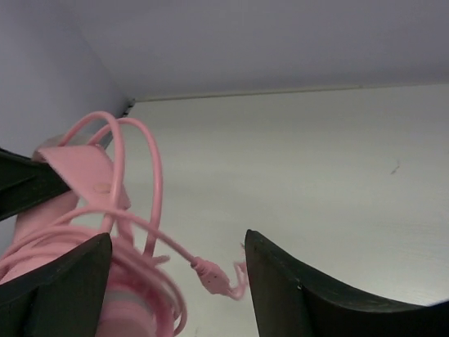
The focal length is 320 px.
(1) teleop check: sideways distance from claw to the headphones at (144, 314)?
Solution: 0.6 in left
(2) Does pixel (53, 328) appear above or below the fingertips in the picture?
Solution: below
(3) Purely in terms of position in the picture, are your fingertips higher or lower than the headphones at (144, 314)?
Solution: higher
